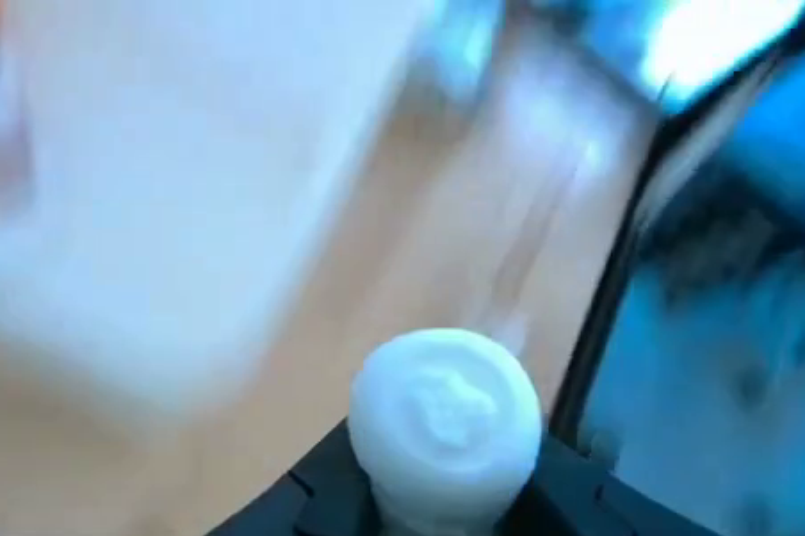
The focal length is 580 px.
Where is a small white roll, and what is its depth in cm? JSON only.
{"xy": [442, 414], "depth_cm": 7.3}
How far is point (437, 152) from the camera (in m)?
0.500
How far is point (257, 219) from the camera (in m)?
0.415
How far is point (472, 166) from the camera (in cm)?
51.2
